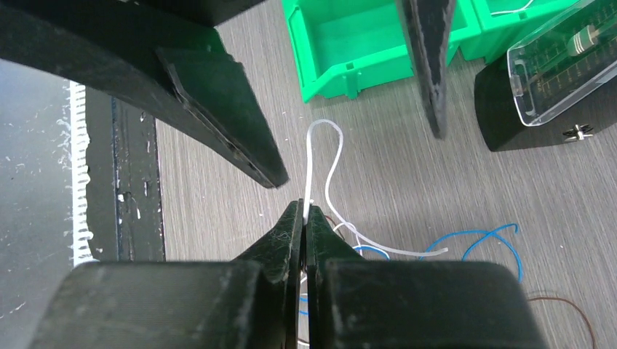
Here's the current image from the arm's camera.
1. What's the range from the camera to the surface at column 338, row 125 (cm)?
37.6
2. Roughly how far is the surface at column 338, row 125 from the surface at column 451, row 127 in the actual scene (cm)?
12.7
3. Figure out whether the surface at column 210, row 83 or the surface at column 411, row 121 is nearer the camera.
surface at column 210, row 83
